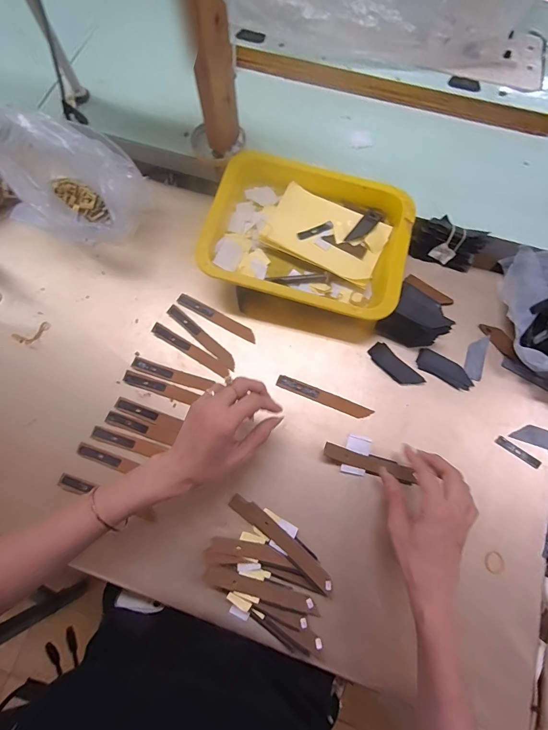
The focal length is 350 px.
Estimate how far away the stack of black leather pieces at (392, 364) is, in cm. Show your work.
Endpoints: (373, 345), (418, 385)
True size ≈ 7.9 cm
Apparent size = √((418 − 373)² + (385 − 345)²) = 60 px
Depth = focal length × true size / apparent size = 350 × 7.9 / 60 = 46.1 cm
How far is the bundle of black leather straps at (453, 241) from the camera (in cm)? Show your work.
Endpoints: (412, 228), (483, 249)
True size ≈ 10.3 cm
Apparent size = √((483 − 412)² + (249 − 228)²) = 74 px
Depth = focal length × true size / apparent size = 350 × 10.3 / 74 = 48.7 cm
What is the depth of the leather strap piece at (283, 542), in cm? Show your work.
Endpoints: (234, 495), (332, 589)
True size ≈ 15.3 cm
Apparent size = √((332 − 234)² + (589 − 495)²) = 136 px
Depth = focal length × true size / apparent size = 350 × 15.3 / 136 = 39.4 cm
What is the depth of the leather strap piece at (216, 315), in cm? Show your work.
Endpoints: (178, 297), (255, 339)
True size ≈ 12.1 cm
Apparent size = √((255 − 178)² + (339 − 297)²) = 88 px
Depth = focal length × true size / apparent size = 350 × 12.1 / 88 = 48.1 cm
